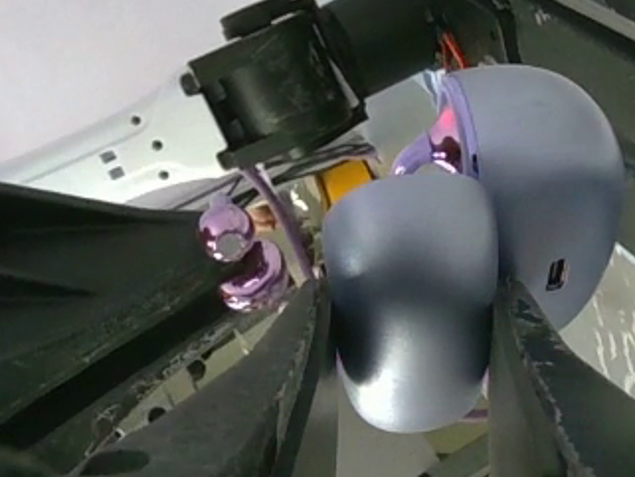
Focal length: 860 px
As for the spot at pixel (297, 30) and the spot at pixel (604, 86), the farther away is the spot at pixel (297, 30).
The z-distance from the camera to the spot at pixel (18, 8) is 29 inches.
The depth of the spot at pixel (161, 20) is 31 inches.
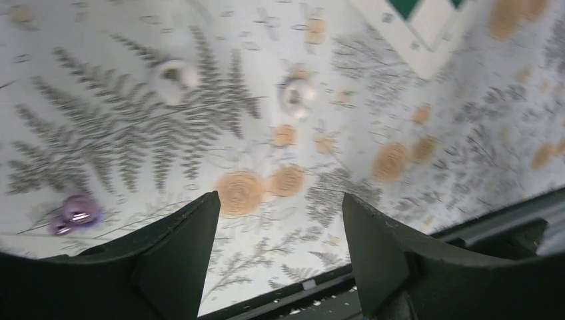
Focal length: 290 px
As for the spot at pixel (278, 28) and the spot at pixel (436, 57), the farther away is the spot at pixel (436, 57).
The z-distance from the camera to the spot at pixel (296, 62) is 8 inches.
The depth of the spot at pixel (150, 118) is 7 inches.
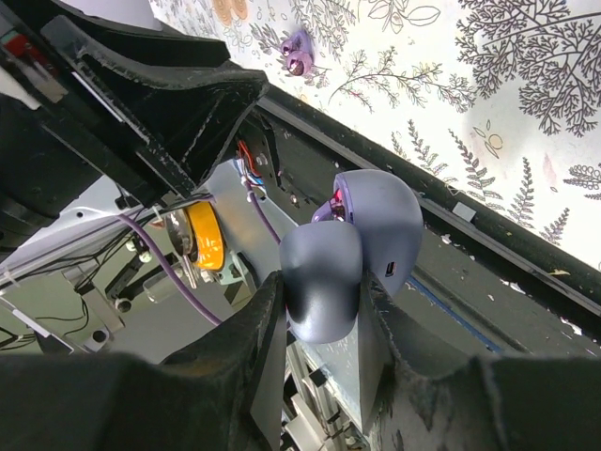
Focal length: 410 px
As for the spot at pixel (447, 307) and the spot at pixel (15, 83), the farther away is the spot at pixel (447, 307).
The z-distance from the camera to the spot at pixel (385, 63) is 9 inches.
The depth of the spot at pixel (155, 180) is 8 inches.
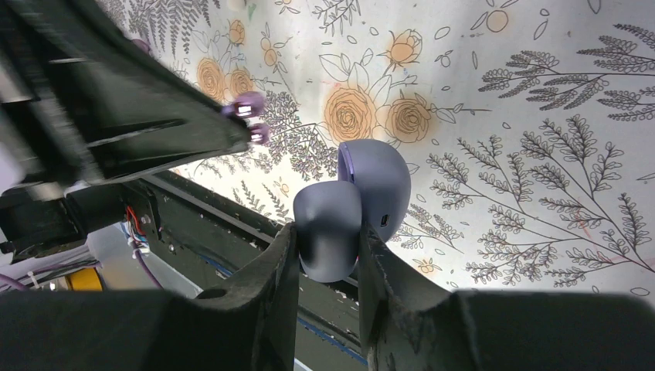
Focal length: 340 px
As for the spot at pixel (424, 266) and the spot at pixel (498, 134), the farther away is the spot at pixel (424, 266).
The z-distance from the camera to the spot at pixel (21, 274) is 26 inches.
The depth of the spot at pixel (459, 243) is 8 inches.
